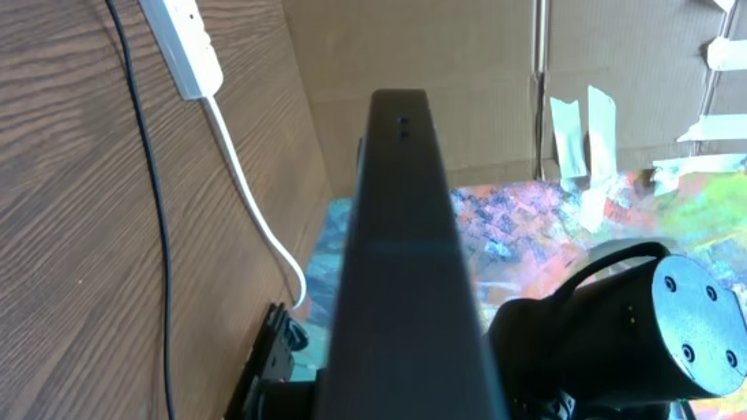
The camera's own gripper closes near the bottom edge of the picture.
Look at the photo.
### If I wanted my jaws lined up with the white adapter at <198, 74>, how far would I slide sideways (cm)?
left: 20.3

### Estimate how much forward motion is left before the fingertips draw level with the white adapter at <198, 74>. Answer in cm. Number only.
39.5

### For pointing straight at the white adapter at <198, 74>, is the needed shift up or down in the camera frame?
up

